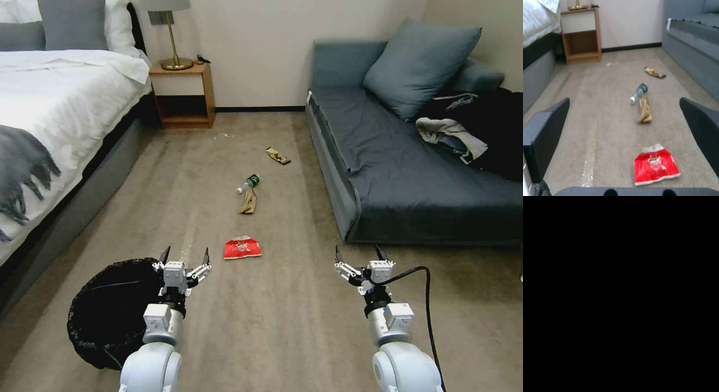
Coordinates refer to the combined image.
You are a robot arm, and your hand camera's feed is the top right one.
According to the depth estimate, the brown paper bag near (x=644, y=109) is 0.724 m from the camera.
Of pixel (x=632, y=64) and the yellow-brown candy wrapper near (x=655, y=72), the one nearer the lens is the yellow-brown candy wrapper near (x=655, y=72).
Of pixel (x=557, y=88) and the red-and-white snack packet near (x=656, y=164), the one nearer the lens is the red-and-white snack packet near (x=656, y=164).
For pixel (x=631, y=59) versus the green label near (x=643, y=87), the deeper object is pixel (x=631, y=59).
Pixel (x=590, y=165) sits 0.545 m from the camera.
